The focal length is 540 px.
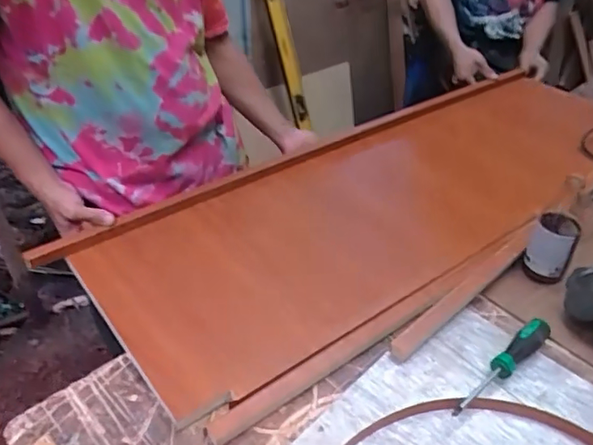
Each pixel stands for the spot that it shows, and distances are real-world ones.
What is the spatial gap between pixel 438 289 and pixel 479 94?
669 millimetres

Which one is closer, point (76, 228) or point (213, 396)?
point (213, 396)

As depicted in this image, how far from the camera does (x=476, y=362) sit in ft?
2.166

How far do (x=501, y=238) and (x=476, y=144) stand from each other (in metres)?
0.290

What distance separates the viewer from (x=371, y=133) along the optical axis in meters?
1.076

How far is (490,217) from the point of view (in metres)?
0.834

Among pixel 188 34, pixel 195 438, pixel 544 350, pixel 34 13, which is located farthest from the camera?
pixel 188 34

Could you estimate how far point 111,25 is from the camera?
2.692ft

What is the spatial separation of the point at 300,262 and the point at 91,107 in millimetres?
398

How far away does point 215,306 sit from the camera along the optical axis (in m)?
0.746

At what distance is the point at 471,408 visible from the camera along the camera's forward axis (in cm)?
60.3

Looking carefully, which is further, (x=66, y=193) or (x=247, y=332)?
(x=66, y=193)

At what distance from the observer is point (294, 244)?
2.756 feet

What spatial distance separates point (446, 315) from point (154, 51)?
0.592 meters

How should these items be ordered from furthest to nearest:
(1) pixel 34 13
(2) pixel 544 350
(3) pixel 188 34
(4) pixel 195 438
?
(3) pixel 188 34 > (1) pixel 34 13 > (2) pixel 544 350 > (4) pixel 195 438

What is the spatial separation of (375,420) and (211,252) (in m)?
0.370

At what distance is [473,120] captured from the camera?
3.738 ft

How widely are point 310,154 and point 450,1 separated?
0.720m

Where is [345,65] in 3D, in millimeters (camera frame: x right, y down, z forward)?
(176, -565, 1932)

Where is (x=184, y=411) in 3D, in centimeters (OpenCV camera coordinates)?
(-12.6, 21.4, 61.4)

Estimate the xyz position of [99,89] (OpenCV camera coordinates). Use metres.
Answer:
(-0.299, -0.202, 0.830)

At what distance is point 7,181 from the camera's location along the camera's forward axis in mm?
2591

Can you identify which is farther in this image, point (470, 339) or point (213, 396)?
point (470, 339)
